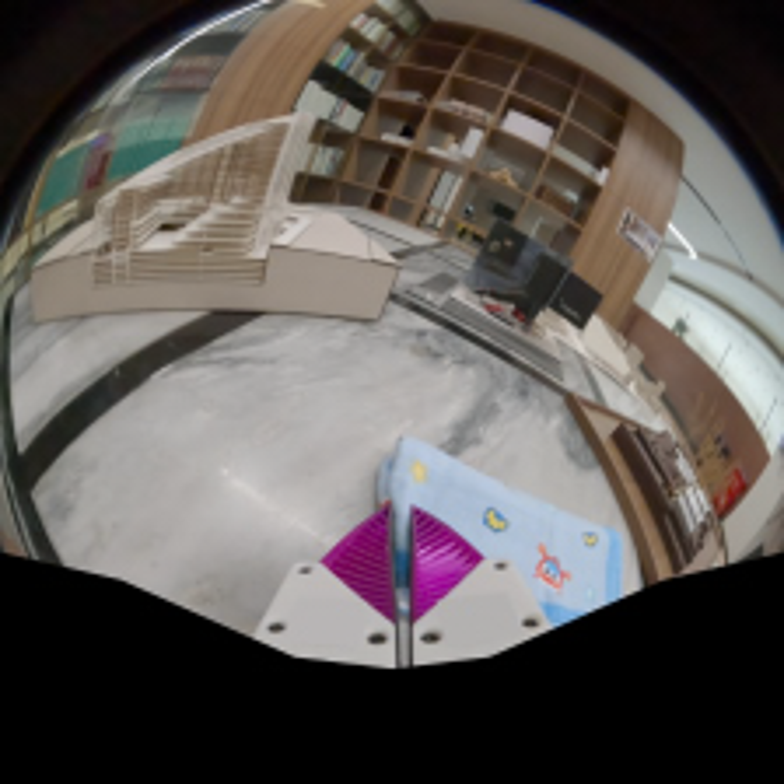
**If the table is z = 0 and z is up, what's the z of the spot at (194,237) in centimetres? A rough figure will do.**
approx. 9 cm

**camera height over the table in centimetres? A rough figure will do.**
approx. 18 cm

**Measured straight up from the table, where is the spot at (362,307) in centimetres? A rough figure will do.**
approx. 2 cm

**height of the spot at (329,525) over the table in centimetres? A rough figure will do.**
approx. 0 cm

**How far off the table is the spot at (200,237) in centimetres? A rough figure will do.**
approx. 9 cm

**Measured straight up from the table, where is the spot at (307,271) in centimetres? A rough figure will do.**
approx. 6 cm

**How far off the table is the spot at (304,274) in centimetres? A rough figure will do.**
approx. 6 cm

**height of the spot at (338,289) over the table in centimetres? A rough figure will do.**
approx. 4 cm

